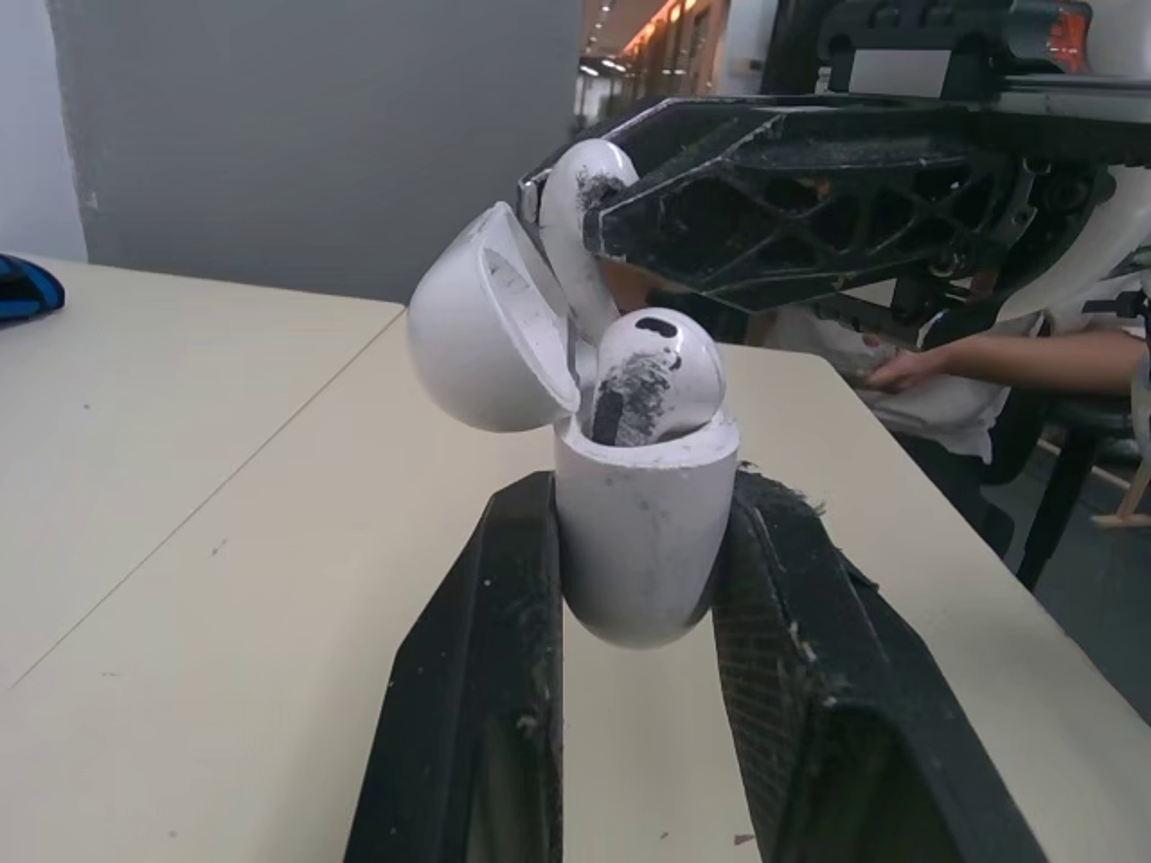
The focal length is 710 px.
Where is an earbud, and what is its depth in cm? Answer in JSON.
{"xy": [660, 382], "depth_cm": 7.3}
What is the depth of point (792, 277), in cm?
10.4
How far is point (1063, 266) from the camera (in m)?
0.12
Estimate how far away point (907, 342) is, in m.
0.13
